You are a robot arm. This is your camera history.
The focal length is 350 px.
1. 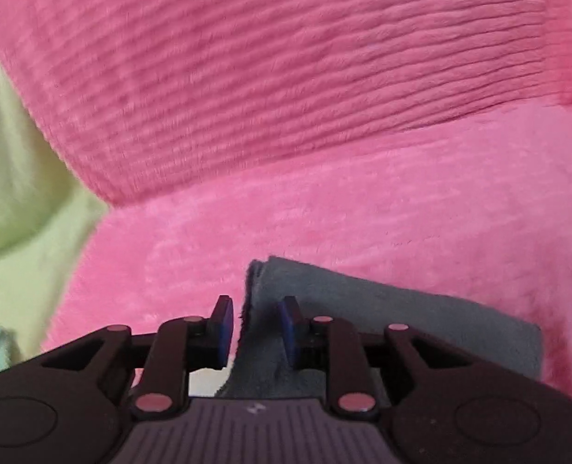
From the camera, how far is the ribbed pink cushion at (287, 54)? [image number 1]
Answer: 30.9 cm or so.
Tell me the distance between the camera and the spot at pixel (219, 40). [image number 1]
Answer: Its depth is about 29.8 cm.
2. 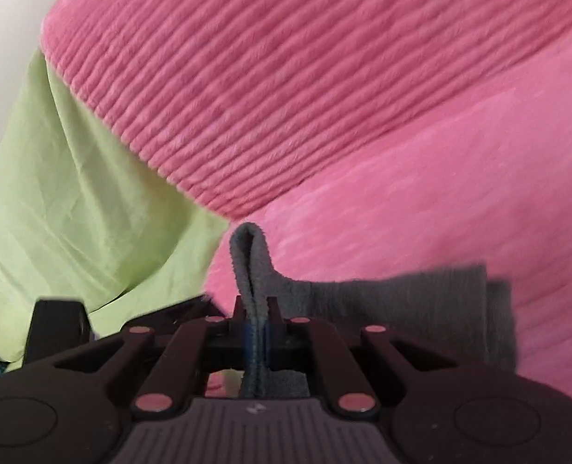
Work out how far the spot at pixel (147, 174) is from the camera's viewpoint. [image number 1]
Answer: It's roughly 40.4 cm from the lens.
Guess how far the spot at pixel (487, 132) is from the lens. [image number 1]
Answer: Around 34.5 cm.
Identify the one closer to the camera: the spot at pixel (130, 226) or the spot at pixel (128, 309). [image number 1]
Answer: the spot at pixel (128, 309)
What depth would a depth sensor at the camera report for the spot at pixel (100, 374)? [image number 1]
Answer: Roughly 6.1 cm from the viewpoint.
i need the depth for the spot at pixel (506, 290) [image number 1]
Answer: Its depth is about 21.5 cm.
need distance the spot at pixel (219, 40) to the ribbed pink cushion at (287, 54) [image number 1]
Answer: roughly 6.8 cm
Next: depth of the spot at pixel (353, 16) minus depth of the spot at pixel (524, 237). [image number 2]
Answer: 10.5 cm more distance.
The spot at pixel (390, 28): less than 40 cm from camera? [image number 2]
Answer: yes
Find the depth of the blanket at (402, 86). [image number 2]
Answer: Somewhere near 33.7 cm.
